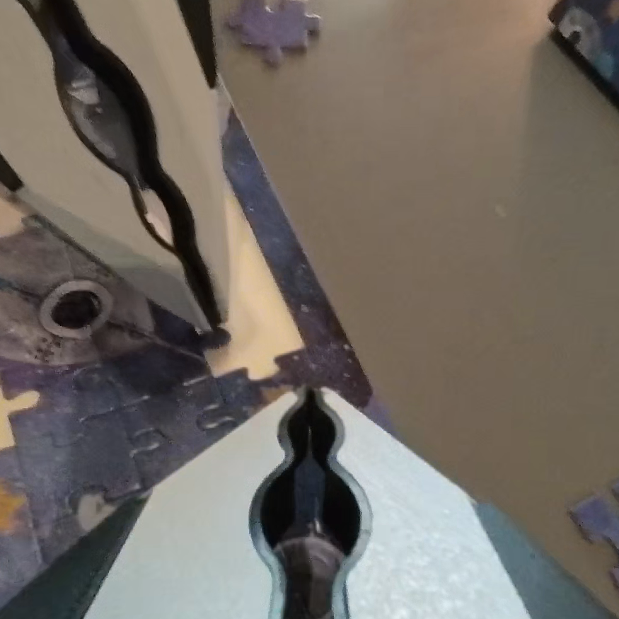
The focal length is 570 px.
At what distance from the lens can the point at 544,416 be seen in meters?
0.177

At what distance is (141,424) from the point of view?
167 mm

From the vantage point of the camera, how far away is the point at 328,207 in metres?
0.220

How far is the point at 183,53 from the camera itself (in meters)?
0.166

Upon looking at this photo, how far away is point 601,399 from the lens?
18.2 centimetres

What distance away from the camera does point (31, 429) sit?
0.539 ft

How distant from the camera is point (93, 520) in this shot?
5.89 inches

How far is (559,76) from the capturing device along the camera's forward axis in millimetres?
267

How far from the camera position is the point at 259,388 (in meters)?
0.176
